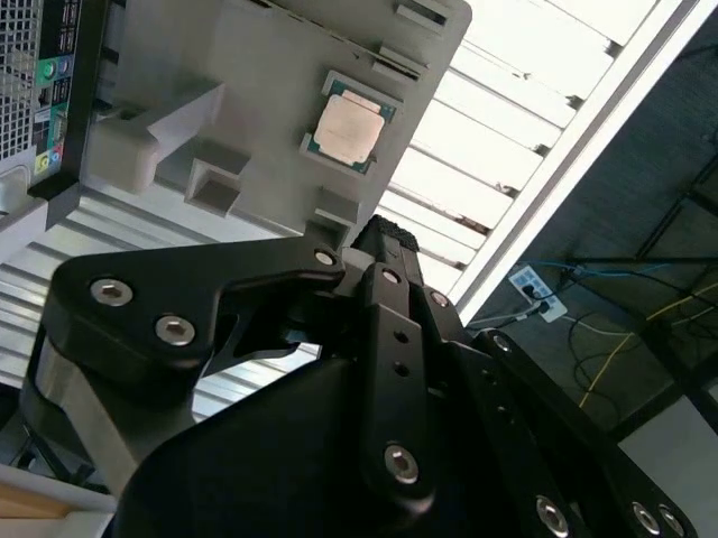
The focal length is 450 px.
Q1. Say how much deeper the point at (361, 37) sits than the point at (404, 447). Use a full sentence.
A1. Subtracting the depth of the point at (404, 447) from that of the point at (361, 37) gives 23cm.

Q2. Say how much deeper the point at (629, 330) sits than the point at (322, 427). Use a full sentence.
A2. Subtracting the depth of the point at (322, 427) from that of the point at (629, 330) gives 132cm.

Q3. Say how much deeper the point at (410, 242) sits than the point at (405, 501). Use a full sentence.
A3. Subtracting the depth of the point at (405, 501) from that of the point at (410, 242) gives 10cm.

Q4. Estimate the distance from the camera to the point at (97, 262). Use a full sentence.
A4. Seen from the camera, the point at (97, 262) lies at a depth of 8cm.

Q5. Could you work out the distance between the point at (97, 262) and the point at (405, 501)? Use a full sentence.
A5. The real-world distance between the point at (97, 262) and the point at (405, 501) is approximately 6cm.

